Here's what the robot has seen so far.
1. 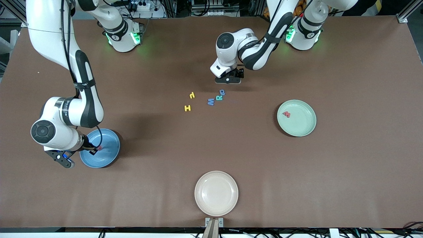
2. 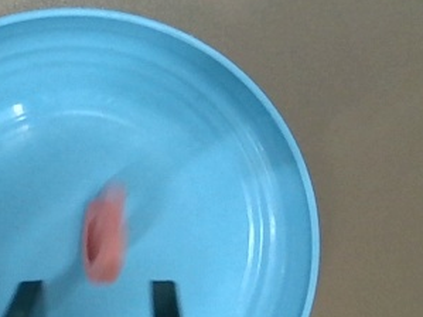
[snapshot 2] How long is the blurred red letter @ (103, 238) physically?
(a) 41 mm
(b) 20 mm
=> a
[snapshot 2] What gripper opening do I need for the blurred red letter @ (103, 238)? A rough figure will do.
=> 18 mm.
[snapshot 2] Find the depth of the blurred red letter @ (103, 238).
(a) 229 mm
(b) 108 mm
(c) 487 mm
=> a
